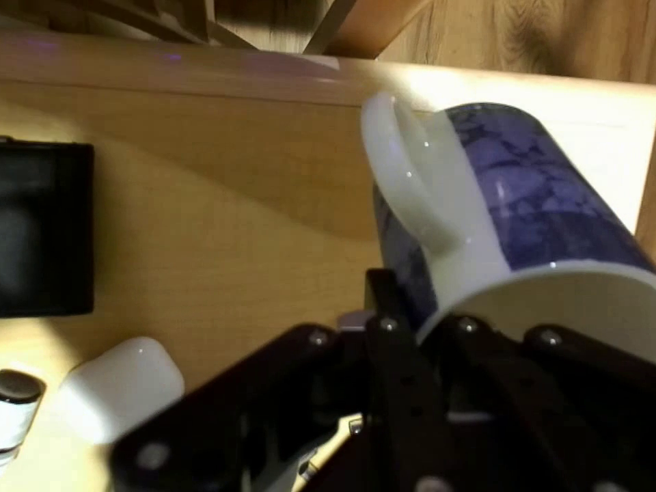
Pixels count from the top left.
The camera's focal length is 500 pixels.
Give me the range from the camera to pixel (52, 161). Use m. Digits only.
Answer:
0.222
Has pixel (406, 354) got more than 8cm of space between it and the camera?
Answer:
yes
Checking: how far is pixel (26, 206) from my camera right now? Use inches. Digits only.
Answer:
8.7
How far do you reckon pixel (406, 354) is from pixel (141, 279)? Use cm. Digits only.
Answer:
19.2
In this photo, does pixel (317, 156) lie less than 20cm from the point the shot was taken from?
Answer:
no
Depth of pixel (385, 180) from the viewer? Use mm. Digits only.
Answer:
135
